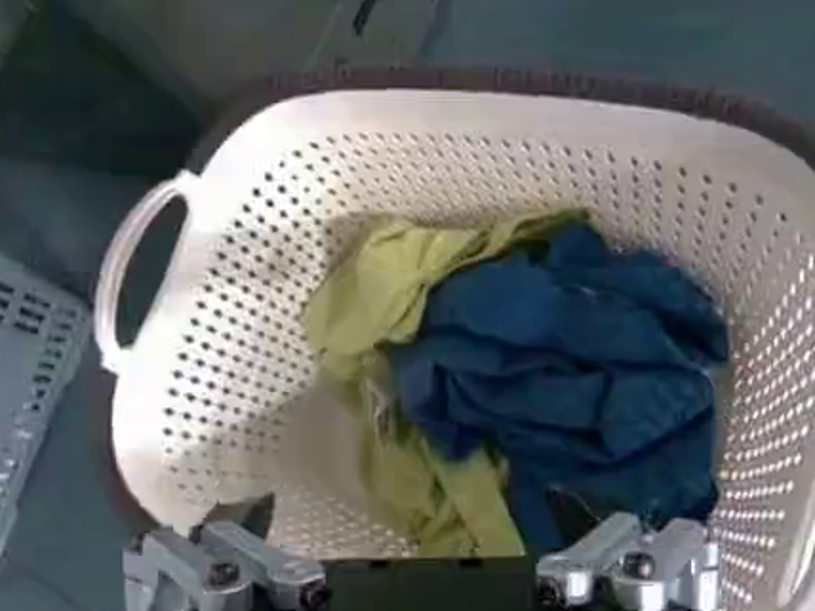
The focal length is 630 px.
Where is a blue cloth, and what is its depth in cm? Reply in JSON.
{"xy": [570, 343], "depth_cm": 45.3}
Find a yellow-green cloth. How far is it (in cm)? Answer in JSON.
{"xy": [444, 501], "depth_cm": 48.2}
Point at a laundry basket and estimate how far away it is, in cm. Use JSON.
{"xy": [705, 181], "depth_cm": 34.5}
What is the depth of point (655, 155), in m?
0.350
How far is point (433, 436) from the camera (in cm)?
48.3
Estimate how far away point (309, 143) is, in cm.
45.4
